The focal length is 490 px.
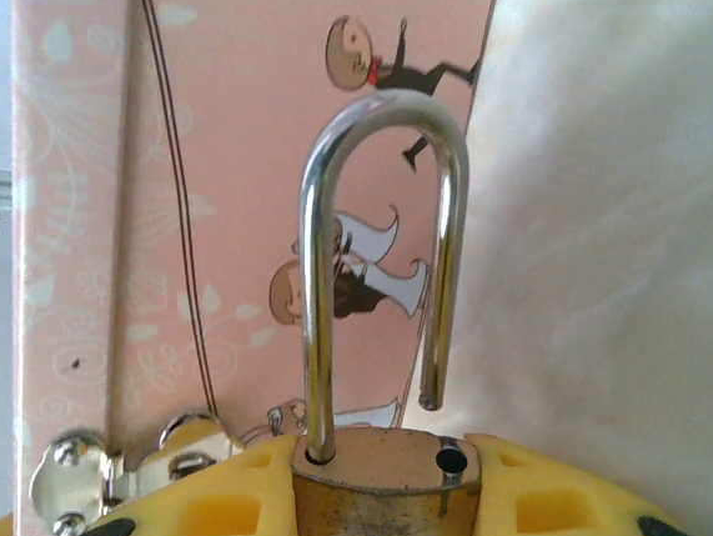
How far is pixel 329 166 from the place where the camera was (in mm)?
68

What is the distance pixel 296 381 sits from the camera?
0.122 m

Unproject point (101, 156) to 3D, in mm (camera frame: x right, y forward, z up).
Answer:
(-45, 88, 20)

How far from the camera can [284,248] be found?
0.107m

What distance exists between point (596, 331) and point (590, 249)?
0.047 ft

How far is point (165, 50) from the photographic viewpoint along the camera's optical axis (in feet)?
0.286

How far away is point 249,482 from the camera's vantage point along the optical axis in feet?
0.238

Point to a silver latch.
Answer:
[130,469]

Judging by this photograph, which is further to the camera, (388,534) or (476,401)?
(476,401)

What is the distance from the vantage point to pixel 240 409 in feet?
0.386

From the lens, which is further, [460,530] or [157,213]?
[157,213]

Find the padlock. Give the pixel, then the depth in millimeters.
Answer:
(380, 519), 67 millimeters

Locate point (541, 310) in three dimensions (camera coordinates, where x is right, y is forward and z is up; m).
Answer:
(0.036, 0.093, -0.008)

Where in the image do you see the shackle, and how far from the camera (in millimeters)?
[386, 113], 68 millimeters

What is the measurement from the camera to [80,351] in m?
0.098

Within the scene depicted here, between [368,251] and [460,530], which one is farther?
[368,251]

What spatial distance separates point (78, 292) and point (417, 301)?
7.4 cm

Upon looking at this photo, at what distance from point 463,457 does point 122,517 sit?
0.167 feet

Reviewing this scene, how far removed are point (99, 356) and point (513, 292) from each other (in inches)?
3.36

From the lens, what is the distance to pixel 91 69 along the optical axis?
0.083m
